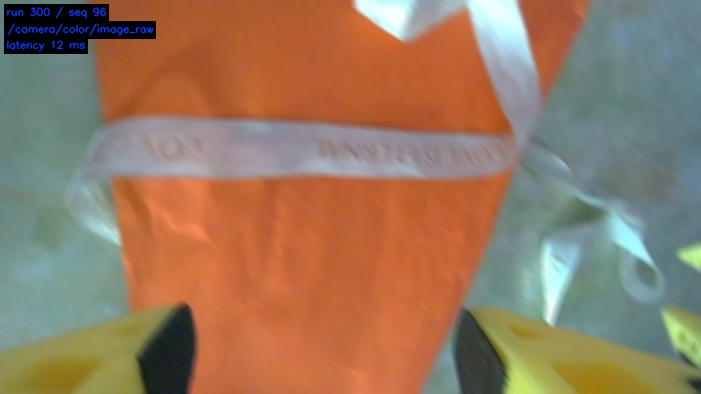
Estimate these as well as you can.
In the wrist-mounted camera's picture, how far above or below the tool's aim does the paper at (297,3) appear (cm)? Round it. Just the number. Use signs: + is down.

-3

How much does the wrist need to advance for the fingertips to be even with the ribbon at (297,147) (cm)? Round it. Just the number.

13

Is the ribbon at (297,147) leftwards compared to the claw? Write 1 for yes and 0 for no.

1

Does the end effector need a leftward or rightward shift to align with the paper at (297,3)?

left

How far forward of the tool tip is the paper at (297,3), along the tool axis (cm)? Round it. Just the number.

16

